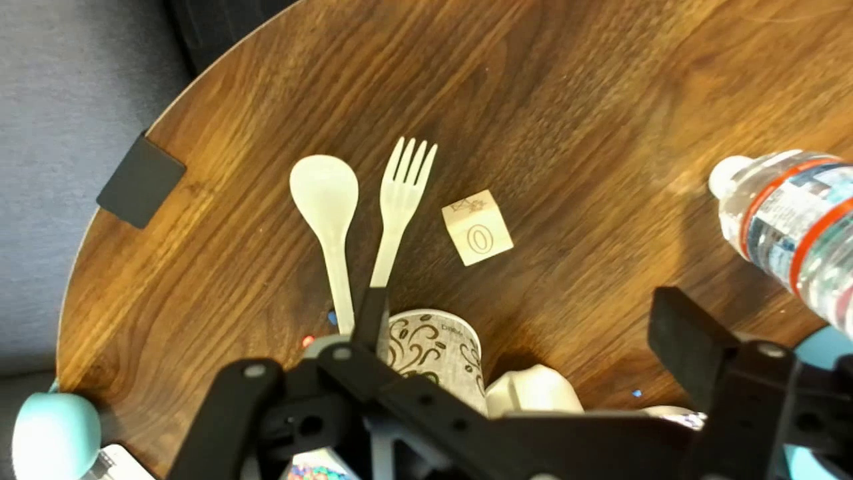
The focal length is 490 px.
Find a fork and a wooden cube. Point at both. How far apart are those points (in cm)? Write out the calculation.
Fork: pixel (404, 190), depth ~ 28.3 cm
Wooden cube: pixel (478, 231), depth ~ 27.4 cm
Offset across the image ~ 4.9 cm
Depth offset = 28.3 - 27.4 = 0.9 cm
Total distance = sqrt(offset across the image**2 + depth offset**2) = sqrt(4.9**2 + 0.9**2) = 5.0 cm
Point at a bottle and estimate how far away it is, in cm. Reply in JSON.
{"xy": [786, 217], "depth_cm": 21.9}
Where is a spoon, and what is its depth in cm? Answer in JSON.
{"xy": [324, 190], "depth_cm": 27.4}
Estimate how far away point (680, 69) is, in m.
0.27
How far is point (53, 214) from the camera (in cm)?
93.5
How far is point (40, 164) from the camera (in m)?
0.89
